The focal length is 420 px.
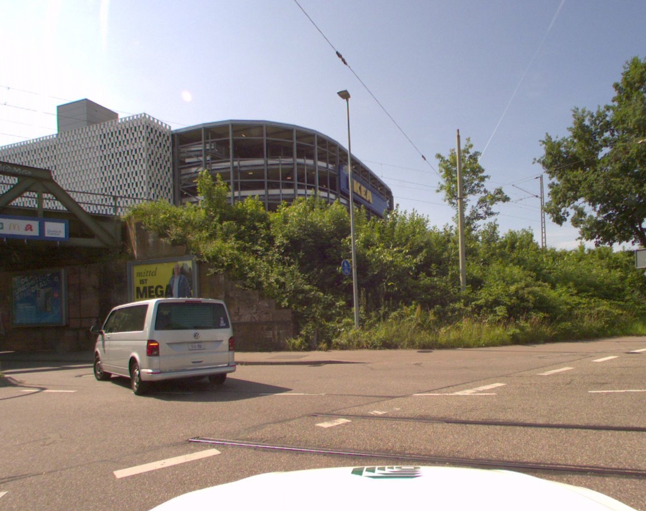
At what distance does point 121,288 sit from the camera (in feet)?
70.8

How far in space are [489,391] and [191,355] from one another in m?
5.75

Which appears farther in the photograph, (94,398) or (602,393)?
(94,398)

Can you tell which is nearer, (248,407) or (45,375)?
(248,407)

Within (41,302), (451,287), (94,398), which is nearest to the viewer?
(94,398)

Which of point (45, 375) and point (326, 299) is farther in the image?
point (326, 299)

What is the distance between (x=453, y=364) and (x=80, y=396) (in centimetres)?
914

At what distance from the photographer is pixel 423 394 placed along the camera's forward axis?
7.23 metres

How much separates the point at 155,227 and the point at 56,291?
6.59 m

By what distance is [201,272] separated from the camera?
19176 millimetres

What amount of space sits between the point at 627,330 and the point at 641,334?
66cm

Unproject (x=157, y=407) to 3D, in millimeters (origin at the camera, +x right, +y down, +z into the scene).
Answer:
(-2876, 2674, 7698)

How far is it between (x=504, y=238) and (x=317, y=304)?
19056 millimetres

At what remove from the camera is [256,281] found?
1854 centimetres

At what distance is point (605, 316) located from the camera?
788 inches

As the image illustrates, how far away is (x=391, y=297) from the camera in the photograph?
18.7m

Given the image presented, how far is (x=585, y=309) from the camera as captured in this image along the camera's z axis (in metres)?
19.7

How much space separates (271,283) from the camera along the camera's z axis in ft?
61.0

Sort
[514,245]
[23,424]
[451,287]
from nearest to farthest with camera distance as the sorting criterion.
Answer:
[23,424], [451,287], [514,245]

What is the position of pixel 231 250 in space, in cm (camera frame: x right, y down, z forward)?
(-403, -16, 2026)

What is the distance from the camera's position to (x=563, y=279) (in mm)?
23275

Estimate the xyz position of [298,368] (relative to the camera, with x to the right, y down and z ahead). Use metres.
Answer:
(-0.67, 3.31, 12.41)

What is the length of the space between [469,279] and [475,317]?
2936 mm
